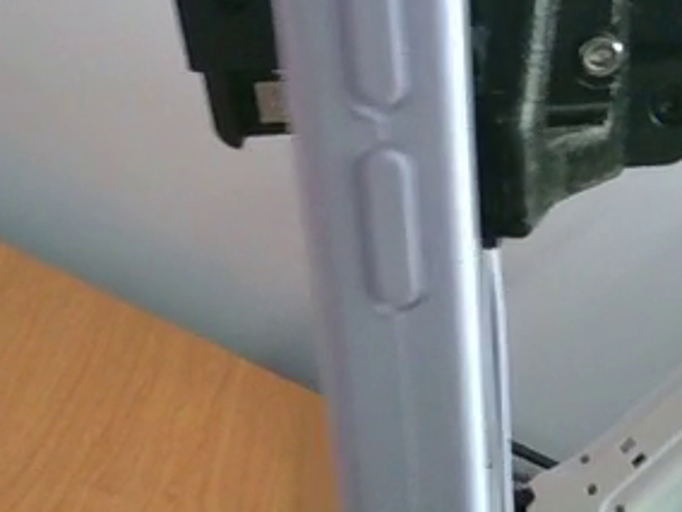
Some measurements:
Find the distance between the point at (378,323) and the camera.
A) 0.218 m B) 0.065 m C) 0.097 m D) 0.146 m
B
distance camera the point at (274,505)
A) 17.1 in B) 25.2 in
B
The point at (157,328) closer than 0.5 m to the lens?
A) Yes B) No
B
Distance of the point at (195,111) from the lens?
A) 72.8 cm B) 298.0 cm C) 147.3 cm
A
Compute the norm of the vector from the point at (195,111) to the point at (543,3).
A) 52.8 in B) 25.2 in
B
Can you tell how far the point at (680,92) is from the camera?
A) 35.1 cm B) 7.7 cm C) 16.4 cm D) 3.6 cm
C
